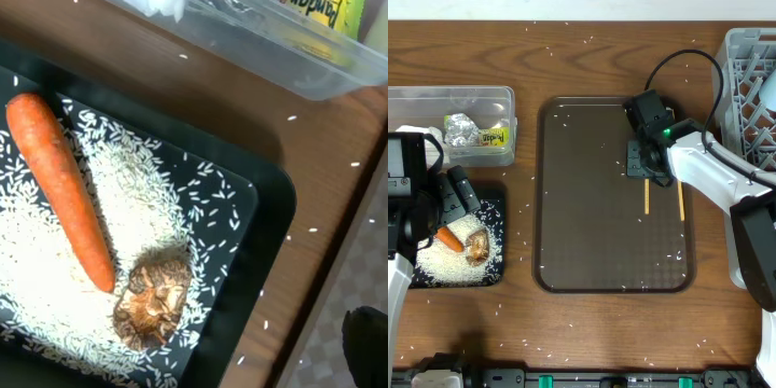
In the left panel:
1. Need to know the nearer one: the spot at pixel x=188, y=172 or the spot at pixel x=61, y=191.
The spot at pixel x=61, y=191.
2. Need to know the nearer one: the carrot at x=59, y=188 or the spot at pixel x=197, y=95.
The carrot at x=59, y=188.
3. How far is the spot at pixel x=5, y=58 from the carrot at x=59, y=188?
3.5 in.
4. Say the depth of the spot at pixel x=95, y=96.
9.8 in.
